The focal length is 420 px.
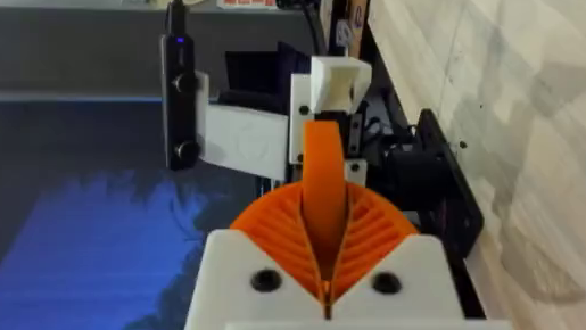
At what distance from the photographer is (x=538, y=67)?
31.7 cm

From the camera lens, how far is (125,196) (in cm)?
269.1

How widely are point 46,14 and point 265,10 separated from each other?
4.844 ft

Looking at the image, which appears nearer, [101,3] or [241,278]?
[241,278]

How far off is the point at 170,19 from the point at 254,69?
150.3 centimetres

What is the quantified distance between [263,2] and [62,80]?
5.225ft

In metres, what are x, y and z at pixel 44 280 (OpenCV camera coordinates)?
(-1.322, 0.619, 2.295)

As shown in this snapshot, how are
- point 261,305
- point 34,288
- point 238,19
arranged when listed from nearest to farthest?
point 261,305 < point 34,288 < point 238,19

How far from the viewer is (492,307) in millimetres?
388

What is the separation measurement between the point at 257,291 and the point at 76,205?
2.814m

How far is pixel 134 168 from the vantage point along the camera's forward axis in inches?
111.95

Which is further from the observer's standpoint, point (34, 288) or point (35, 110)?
point (35, 110)

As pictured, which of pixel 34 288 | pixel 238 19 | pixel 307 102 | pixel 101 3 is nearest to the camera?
pixel 307 102

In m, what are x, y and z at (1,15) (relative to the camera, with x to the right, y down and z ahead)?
(-1.924, -0.993, 2.874)

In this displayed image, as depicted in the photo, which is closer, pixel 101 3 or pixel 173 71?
pixel 173 71

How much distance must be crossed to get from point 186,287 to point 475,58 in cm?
220.5

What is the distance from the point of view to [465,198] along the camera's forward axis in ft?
1.390

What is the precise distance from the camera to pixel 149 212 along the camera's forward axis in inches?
103.40

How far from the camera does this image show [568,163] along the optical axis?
28.4cm

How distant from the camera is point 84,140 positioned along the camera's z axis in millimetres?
2969

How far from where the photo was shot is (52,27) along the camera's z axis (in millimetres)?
2919

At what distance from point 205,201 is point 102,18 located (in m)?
1.429

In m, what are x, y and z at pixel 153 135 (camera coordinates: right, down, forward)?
(-1.001, -0.208, 3.052)
